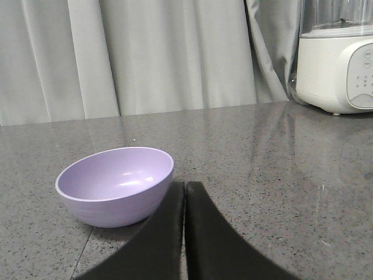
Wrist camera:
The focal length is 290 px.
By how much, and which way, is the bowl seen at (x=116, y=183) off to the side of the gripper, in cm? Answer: It comes to 8.9 cm left.
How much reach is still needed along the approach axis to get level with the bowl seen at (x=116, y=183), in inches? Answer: The bowl seen at (x=116, y=183) is 9.3 in ahead.
